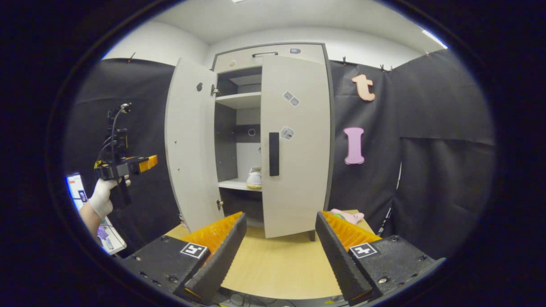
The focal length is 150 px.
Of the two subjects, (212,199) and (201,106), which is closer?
(201,106)

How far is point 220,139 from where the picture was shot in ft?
2.233

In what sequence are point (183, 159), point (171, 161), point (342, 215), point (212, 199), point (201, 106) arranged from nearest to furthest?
point (171, 161) < point (183, 159) < point (201, 106) < point (212, 199) < point (342, 215)

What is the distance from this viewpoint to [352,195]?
0.989 metres

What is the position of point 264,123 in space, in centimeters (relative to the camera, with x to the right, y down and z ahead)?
(-3.0, -11.2, 47.0)

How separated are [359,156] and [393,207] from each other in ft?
2.258

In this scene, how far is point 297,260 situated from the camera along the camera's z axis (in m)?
0.456

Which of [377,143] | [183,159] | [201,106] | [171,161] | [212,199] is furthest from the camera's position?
[377,143]

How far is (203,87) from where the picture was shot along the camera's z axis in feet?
1.581

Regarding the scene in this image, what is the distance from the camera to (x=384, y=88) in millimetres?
816

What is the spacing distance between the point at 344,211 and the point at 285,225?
2.351 feet

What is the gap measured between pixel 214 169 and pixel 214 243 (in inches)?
22.82

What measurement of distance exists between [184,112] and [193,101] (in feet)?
0.233

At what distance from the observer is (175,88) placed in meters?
0.343

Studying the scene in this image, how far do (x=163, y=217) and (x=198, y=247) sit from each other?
117.8 cm

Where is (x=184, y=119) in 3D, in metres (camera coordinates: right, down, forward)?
(-0.304, -0.133, 0.418)

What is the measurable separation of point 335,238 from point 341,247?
0.041ft

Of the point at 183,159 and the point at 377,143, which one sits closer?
the point at 183,159

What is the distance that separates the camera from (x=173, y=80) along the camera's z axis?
322mm

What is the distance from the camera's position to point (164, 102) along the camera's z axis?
26.32 inches

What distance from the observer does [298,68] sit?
456 millimetres

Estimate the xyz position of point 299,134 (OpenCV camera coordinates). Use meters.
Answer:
(0.091, -0.075, 0.494)

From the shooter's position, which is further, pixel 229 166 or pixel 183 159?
pixel 229 166
